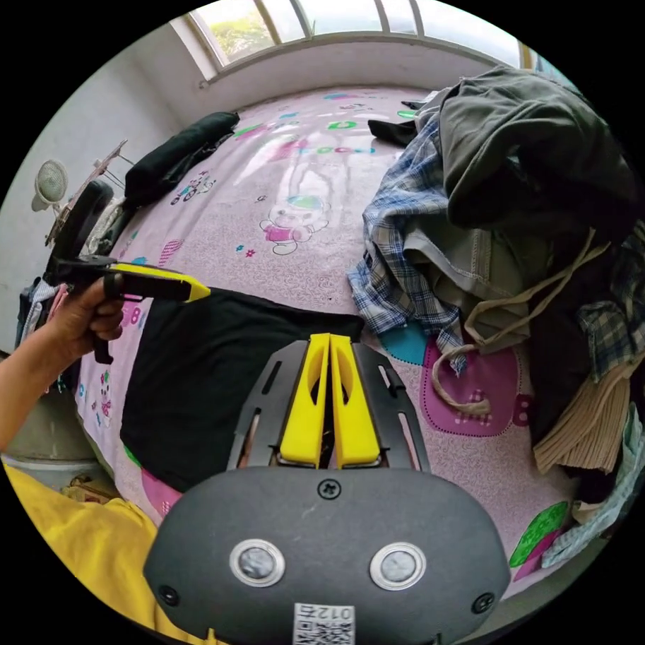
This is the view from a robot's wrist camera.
### What's the as-the-crow-flies distance from the spot at (419, 259) to the spot at (204, 269)? [inches]
12.3 inches.

### Distance of the spot at (204, 269) from camera < 23 inches?
Yes.

### How much distance separates the camera from the spot at (179, 237)? [inches]
13.8 inches.

### Is the spot at (294, 427) or the spot at (377, 275) the nearer one?
The spot at (294, 427).

### How much distance separates the camera from the spot at (305, 311)? [inches]
8.1 inches.

### What's the depth of the spot at (392, 205) in this frame? [inches]
7.0 inches.

